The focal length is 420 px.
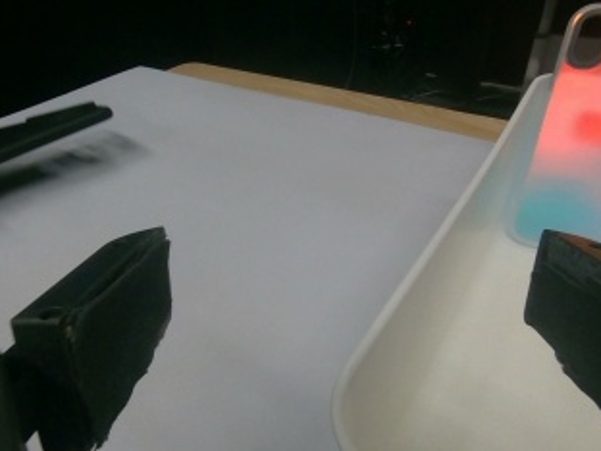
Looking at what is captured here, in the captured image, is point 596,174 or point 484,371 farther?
point 596,174

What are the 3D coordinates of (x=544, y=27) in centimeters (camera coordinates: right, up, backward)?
(81.3, 65.8, -137.6)

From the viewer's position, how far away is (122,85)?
1.888ft

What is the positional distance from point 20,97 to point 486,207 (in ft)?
3.907

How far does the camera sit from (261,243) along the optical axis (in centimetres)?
29.8

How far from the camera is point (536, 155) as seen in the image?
0.262 m

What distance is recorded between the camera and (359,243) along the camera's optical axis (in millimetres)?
291

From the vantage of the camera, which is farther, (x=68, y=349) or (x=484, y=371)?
(x=484, y=371)

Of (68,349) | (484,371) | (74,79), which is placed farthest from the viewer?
(74,79)

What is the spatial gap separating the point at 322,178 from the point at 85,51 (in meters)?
1.107

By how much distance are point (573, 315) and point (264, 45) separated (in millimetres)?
1612

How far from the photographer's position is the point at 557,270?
83mm

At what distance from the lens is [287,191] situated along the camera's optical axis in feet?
1.143

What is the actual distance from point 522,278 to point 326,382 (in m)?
0.138

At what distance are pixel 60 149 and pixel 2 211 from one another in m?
0.108

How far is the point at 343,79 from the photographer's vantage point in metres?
1.552

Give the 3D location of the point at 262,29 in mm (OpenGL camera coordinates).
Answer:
(-134, 701, -1499)

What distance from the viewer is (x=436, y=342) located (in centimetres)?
20.8

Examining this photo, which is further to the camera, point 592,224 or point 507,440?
point 592,224

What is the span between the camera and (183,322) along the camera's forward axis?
247mm

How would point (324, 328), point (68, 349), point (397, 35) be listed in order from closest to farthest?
1. point (68, 349)
2. point (324, 328)
3. point (397, 35)

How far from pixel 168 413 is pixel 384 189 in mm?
226

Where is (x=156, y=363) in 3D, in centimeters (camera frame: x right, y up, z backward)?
(-7.8, -7.5, -22.7)
